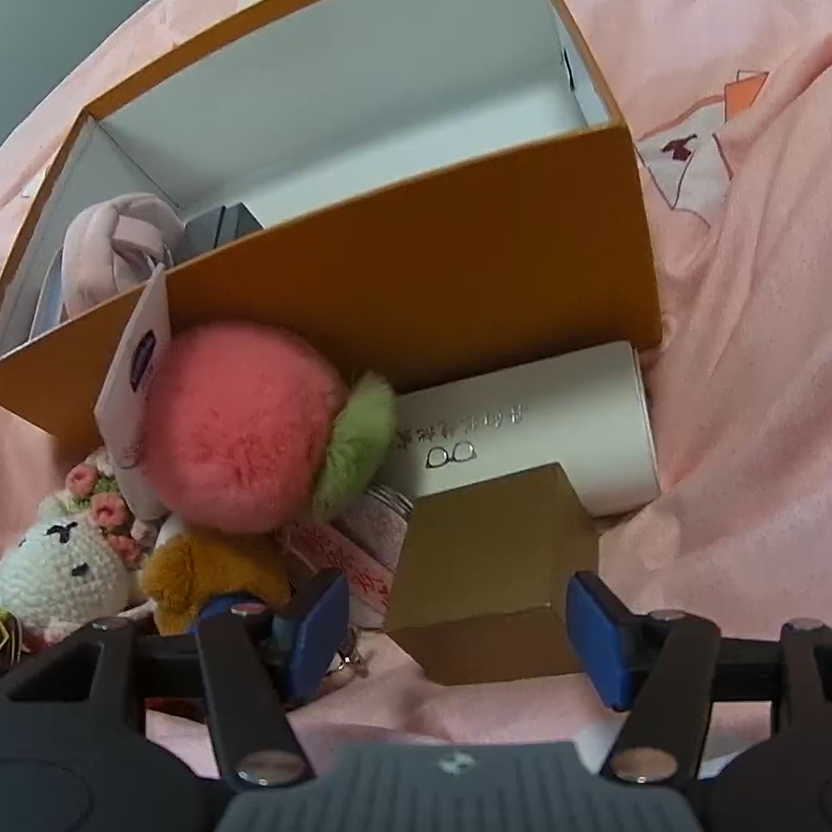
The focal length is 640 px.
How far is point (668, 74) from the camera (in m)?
0.308
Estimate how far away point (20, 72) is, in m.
1.069
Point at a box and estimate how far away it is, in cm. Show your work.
Position in the image: (491, 552)
Edge pixels: (393, 585), (596, 566)
Size in the image = √((596 − 393)² + (585 − 566)²) = 204 px
Real size ≈ 6.7 cm
Distance = focal length × real size / size in the image = 640 × 6.7 / 204 = 21.0 cm
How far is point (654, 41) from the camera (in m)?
0.329
